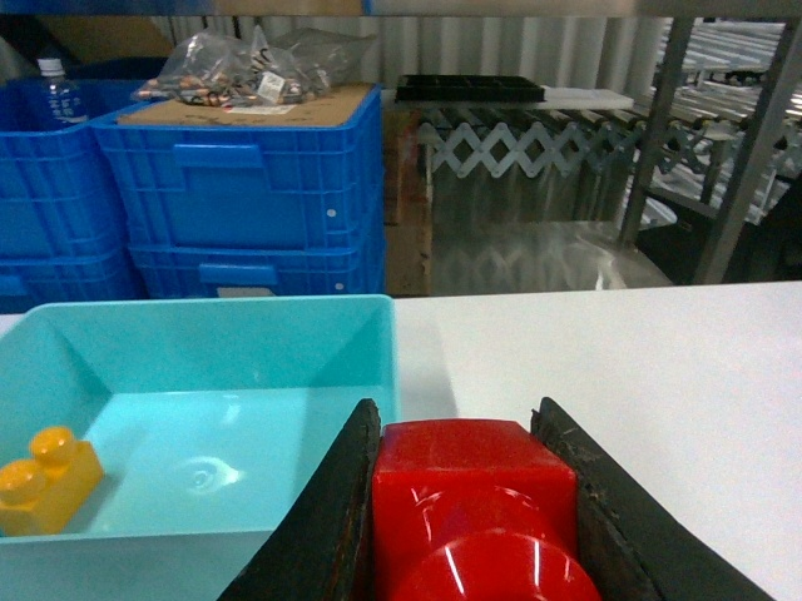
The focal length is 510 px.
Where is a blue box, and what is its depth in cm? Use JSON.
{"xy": [202, 374], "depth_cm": 47.9}
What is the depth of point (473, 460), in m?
0.08
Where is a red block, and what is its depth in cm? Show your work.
Position in the image: (473, 500)
Edge pixels: (372, 509), (575, 509)
Size in the image = 575 - 372 = 203 px
Actual size ≈ 3.0 cm
Depth = focal length * actual size / size in the image = 510 * 3.0 / 203 = 7.5 cm
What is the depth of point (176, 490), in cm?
39.0
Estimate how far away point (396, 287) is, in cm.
116.3
